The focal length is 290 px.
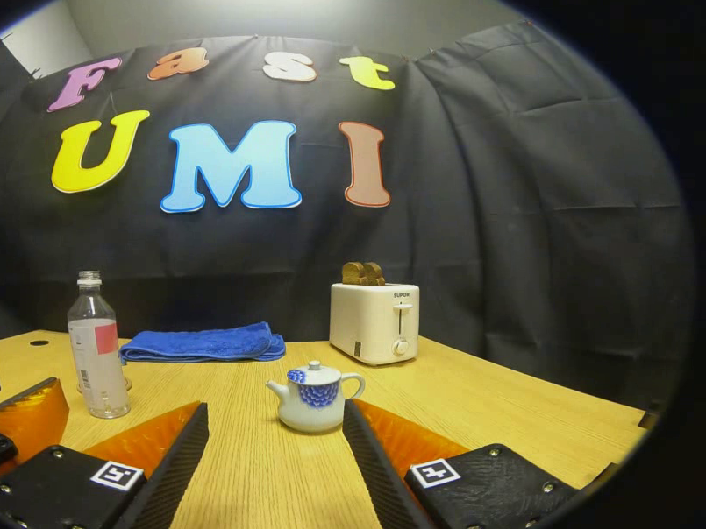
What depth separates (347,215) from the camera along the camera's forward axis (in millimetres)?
680

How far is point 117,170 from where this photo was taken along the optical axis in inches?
18.82

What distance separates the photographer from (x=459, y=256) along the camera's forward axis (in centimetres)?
71.1

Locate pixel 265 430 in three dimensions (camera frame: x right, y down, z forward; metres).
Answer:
(-0.081, 0.200, 0.238)

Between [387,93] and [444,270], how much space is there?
2.415 feet

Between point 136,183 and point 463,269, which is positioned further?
point 463,269

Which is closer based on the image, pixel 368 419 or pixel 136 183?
pixel 368 419

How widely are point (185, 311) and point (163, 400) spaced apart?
0.937 ft

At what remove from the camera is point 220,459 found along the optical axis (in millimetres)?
172

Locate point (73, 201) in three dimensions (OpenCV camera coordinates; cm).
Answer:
(-66.0, -20.8, 41.3)

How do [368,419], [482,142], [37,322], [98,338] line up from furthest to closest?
[482,142] > [37,322] > [98,338] > [368,419]

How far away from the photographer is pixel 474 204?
0.714 meters

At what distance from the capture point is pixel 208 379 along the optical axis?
0.350 metres

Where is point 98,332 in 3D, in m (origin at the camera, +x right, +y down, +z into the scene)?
(-0.263, 0.080, 0.197)

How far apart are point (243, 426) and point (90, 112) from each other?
1049 mm

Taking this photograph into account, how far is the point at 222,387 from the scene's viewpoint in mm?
331

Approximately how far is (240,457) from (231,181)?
2.006ft

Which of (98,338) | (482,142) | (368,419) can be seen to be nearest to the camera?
(368,419)

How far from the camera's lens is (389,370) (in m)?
0.451

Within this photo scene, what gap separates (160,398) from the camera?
10.38 inches

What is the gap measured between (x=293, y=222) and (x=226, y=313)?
0.276 meters

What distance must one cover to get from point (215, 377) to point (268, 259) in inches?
12.22
